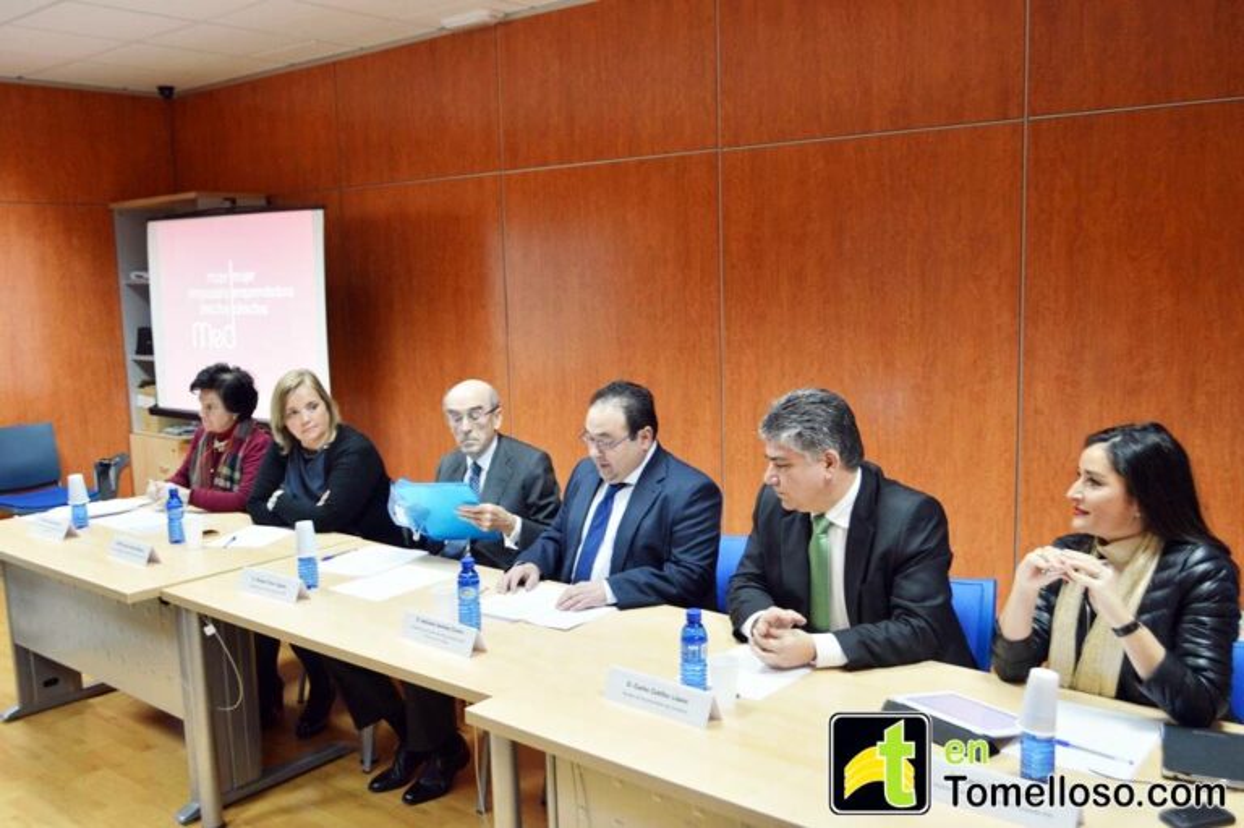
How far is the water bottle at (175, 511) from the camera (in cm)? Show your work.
Edges: (172, 485), (176, 544)
Actual size ~ 19.6 cm
Size in pixels = sqrt((176 - 172)**2 + (544 - 485)**2) = 59 px
Focal length ~ 1140 px
Distance = focal length * actual size / size in pixels = 1140 * 19.6 / 59 = 378.7 cm
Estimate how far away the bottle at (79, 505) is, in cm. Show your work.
Edges: (74, 473), (82, 529)
Actual size ~ 21.1 cm
Size in pixels = sqrt((82 - 74)**2 + (529 - 473)**2) = 57 px
Distance = focal length * actual size / size in pixels = 1140 * 21.1 / 57 = 422.0 cm
